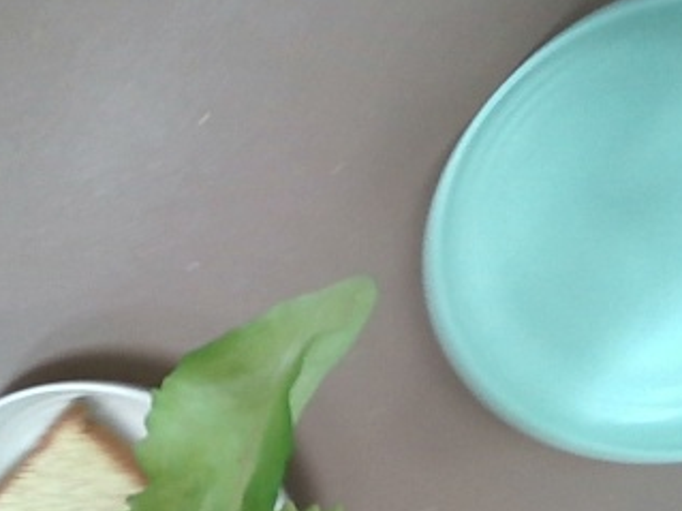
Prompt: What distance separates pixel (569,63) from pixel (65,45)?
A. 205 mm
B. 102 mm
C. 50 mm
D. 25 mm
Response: A. 205 mm

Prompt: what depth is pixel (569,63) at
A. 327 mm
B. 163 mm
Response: A. 327 mm

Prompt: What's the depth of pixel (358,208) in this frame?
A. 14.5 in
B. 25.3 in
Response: A. 14.5 in

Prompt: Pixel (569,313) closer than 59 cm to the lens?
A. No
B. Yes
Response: B. Yes

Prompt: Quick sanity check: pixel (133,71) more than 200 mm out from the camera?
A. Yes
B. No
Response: A. Yes

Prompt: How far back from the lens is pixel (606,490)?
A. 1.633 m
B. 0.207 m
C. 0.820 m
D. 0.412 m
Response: D. 0.412 m

